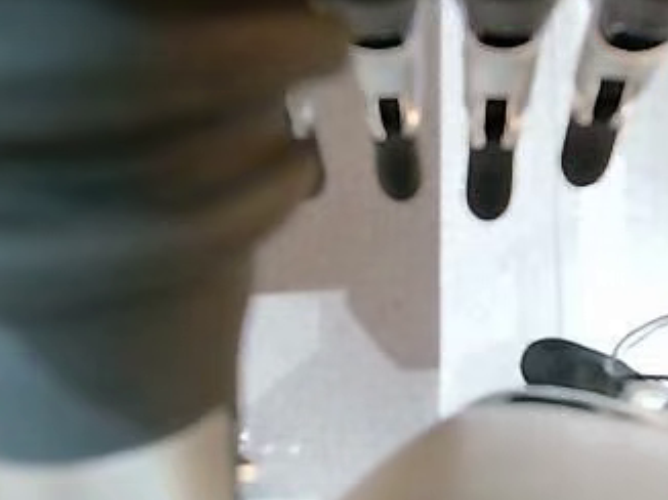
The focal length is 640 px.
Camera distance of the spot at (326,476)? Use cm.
~67.1 centimeters

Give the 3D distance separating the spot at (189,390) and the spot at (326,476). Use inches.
~25.1 inches

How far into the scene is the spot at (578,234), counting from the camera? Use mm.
~628 millimeters

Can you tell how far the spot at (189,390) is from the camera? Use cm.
~7.4 centimeters

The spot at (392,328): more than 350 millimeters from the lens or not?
Yes

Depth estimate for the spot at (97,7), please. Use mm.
~52 millimeters

